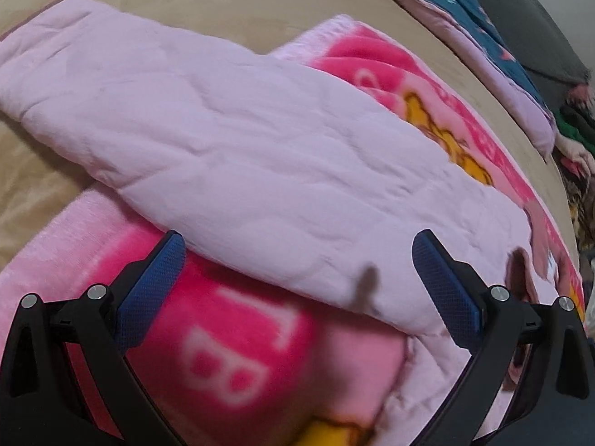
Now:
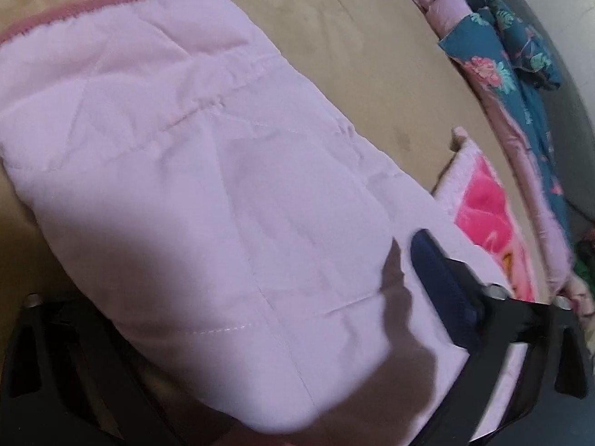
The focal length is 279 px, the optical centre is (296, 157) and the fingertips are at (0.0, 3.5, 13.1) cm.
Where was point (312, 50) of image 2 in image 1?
[152, 1]
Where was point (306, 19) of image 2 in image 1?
out of view
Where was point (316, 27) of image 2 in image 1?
out of view
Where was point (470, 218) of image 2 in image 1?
[330, 62]
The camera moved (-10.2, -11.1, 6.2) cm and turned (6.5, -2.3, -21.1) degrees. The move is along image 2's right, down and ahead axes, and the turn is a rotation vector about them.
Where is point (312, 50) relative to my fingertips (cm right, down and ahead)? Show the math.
Match in image 1: (152, 1)
Lens distortion: too large to triangulate
Estimated depth ≈ 23.1 cm
Right of the camera ≈ 1.4 cm
Down from the camera ≈ -9.3 cm
Offset = (right, down, depth) - fingertips = (1.4, -9.3, 23.1) - (0.0, 3.5, 13.1) = (1.4, -12.8, 10.0) cm
Between the fingers? no
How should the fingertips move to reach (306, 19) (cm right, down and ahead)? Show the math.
Match in image 1: out of view, so can't triangulate
Estimated depth ≈ 25.5 cm
Right of the camera ≈ 0.9 cm
Down from the camera ≈ -13.7 cm
Offset = (right, down, depth) - fingertips = (0.9, -13.7, 25.5) - (0.0, 3.5, 13.1) = (0.9, -17.2, 12.4) cm
Between the fingers? no
